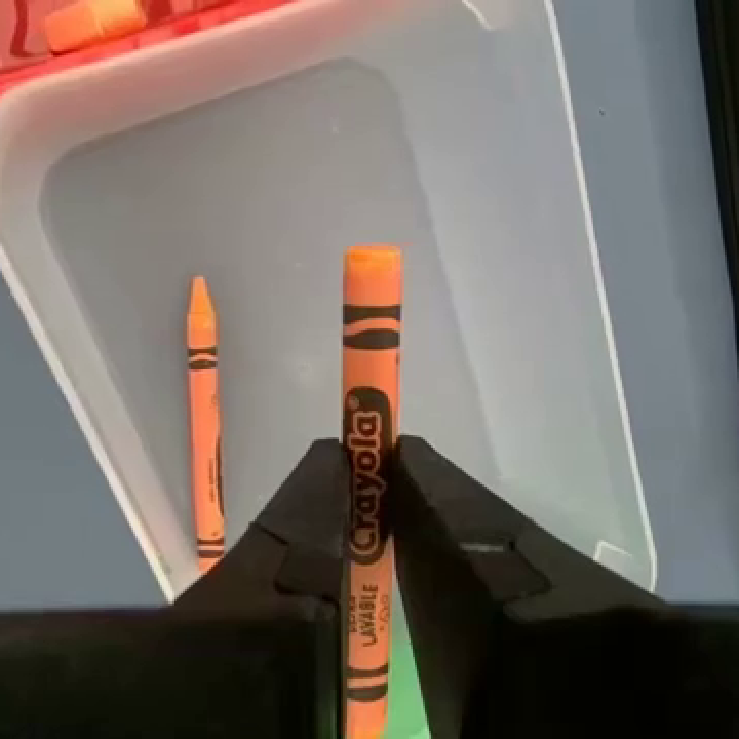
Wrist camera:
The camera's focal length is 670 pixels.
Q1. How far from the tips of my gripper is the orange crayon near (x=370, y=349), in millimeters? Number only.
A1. 25

